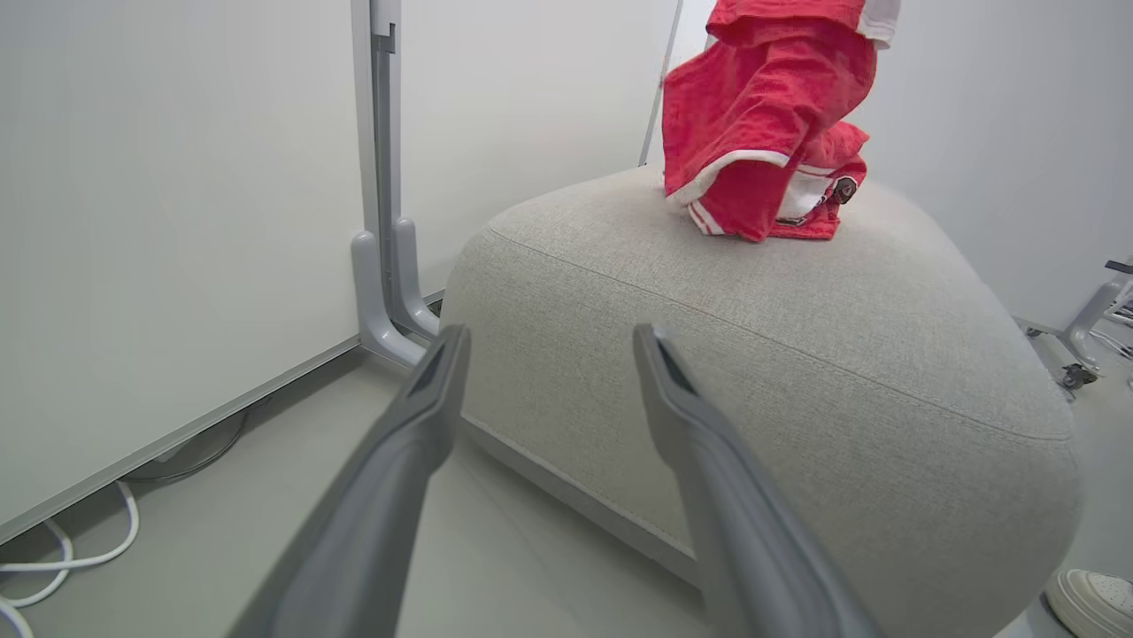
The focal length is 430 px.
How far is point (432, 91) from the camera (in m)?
0.619
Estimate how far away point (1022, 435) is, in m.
0.260
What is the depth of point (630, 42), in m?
1.088
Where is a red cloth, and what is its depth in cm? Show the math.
Position in the image: (761, 96)
Opposite edges: (663, 120), (838, 120)
Size in pixels = 838 - 663 = 175 px
True size: about 15.1 cm
Depth = focal length * true size / size in pixels = 430 * 15.1 / 175 = 37.1 cm
